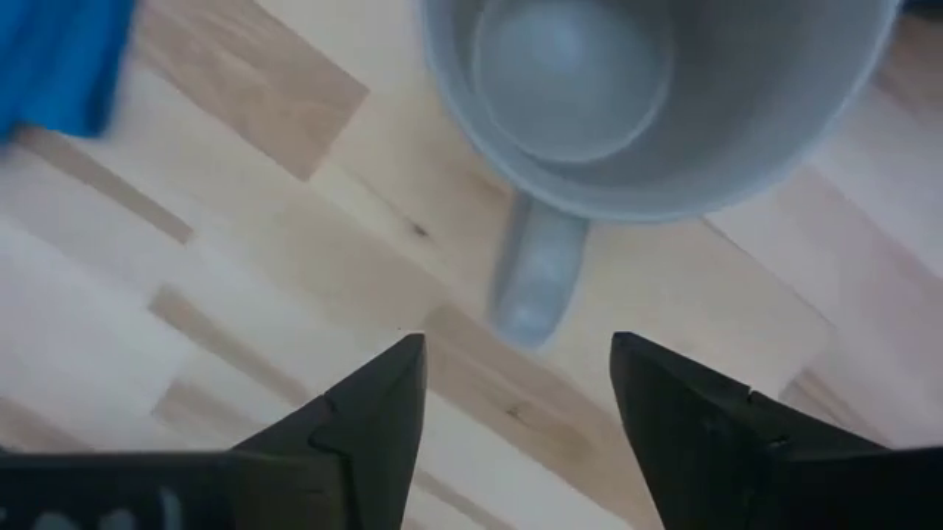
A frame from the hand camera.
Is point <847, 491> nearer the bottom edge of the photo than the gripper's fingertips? yes
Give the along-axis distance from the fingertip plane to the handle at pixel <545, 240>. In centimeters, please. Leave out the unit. 1.3
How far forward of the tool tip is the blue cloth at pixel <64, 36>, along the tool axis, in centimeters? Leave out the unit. 10.1
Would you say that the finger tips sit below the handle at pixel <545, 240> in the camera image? yes
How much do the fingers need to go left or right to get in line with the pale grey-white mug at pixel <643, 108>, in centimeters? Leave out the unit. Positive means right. 5.8
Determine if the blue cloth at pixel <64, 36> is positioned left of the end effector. yes
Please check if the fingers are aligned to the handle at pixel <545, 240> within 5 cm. yes
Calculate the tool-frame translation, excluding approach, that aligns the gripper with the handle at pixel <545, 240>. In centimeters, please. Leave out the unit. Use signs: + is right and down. 0.7, -2.2
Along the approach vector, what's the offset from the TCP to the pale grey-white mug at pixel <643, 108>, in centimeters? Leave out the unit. 10.7
